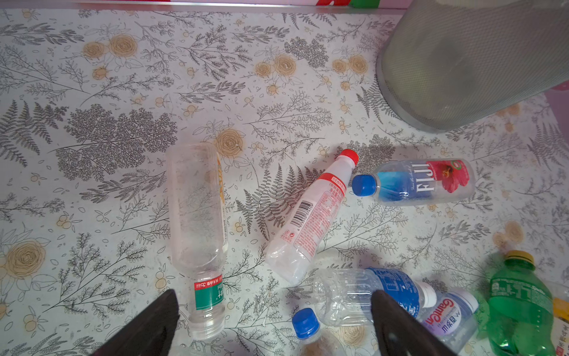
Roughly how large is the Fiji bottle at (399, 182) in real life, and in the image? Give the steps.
Physical span ≈ 17.8 cm
Endpoints: (352, 186), (475, 178)
Apparent span = sqrt((475 - 352)^2 + (186 - 178)^2) = 123 px
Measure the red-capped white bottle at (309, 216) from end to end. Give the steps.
Physical span ≈ 19.7 cm
Endpoints: (279, 274), (346, 149)
Apparent span = sqrt((346 - 279)^2 + (274 - 149)^2) = 142 px
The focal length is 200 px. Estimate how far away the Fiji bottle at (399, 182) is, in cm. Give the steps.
Distance = focal length * physical span / apparent span = 200 * 17.8 / 123 = 28.9 cm
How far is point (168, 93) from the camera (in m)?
0.31
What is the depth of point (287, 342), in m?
0.27
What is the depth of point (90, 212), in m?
0.26
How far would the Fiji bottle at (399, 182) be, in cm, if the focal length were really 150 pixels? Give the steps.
Distance = focal length * physical span / apparent span = 150 * 17.8 / 123 = 21.7 cm
